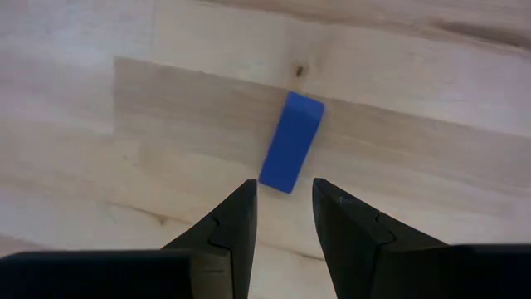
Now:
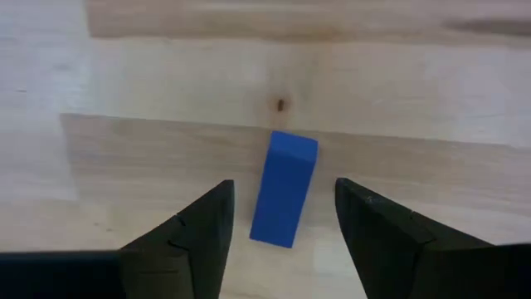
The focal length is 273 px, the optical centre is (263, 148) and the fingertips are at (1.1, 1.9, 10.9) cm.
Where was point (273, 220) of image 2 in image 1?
[278, 169]
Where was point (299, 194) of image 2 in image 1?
[302, 150]
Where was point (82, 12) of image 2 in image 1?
out of view
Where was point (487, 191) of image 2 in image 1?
[453, 164]
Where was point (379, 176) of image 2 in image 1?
[368, 140]
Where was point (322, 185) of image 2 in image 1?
[323, 143]
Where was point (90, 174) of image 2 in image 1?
[129, 113]
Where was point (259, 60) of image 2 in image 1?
[287, 33]
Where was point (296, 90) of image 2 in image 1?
[313, 62]
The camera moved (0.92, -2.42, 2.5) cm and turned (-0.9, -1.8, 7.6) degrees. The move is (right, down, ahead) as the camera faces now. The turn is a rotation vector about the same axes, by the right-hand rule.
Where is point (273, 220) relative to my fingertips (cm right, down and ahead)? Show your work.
In image 1: (278, 169)
Lens distortion: small
Without the rotation = (278, 169) rotated by (0.9, 1.8, -7.6) degrees = (289, 162)
Parallax in y = 162 - 220 = -58 px
Pixels from centre = 162 - 148 = 14 px
Depth = (focal length * move down - pixels from centre * move ahead) / parallax = (273 * (-2.42) - 14 * 2.5) / (-58) = (-660.66 - 35) / (-58) = -695.66 / (-58) = 12.0 cm
Right of the camera = (x - centre x) * depth / focal length = (273 - 263) * 12.0 / 273 = 0.4 cm
Down from the camera = (y - centre y) * depth / focal length = (220 - 148) * 12.0 / 273 = 3.2 cm
Offset = (right, down, depth) - fingertips = (0.4, 3.2, 12.0) - (1.1, 1.9, 10.9) = (-0.7, 1.3, 1.1) cm
Would the fingertips close on that exact spot? maybe
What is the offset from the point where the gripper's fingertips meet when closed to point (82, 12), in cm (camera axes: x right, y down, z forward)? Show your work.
In image 1: out of view, so can't triangulate
Depth by eye: about 9.9 cm
Right of the camera: about -6.7 cm
Down from the camera: about -5.0 cm
Offset = (right, down, depth) - fingertips = (-6.7, -5.0, 9.9) - (1.1, 1.9, 10.9) = (-7.8, -6.9, -1.0) cm
Would the fingertips close on that exact spot? no
